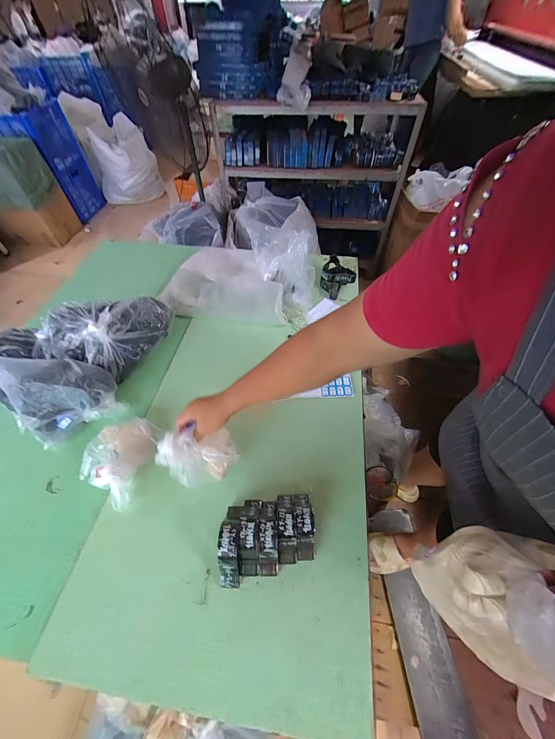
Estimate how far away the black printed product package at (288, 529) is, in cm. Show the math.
Endpoints: (285, 494), (287, 564)
Physical size ≈ 12.8 cm
Apparent size = √((287 - 285)² + (564 - 494)²) = 70 px
Focal length ≈ 280 px
Depth = focal length × physical size / apparent size = 280 × 12.8 / 70 = 51.2 cm
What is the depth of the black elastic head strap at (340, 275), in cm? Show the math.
Endpoints: (353, 271), (330, 299)
Physical size ≈ 12.7 cm
Apparent size = √((353 - 330)² + (299 - 271)²) = 36 px
Depth = focal length × physical size / apparent size = 280 × 12.7 / 36 = 98.8 cm
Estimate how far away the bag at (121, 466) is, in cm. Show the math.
Endpoints: (155, 425), (113, 507)
Physical size ≈ 19.5 cm
Apparent size = √((155 - 113)² + (507 - 425)²) = 92 px
Depth = focal length × physical size / apparent size = 280 × 19.5 / 92 = 59.3 cm
